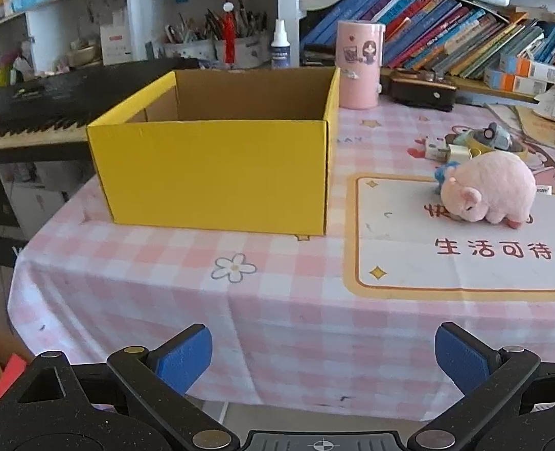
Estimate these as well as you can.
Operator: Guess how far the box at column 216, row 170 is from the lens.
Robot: 33.1cm
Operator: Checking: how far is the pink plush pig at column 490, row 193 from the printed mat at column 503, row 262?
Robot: 7.0cm
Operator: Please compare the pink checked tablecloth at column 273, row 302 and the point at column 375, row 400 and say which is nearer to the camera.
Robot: the pink checked tablecloth at column 273, row 302
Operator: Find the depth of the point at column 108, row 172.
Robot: 35.3cm
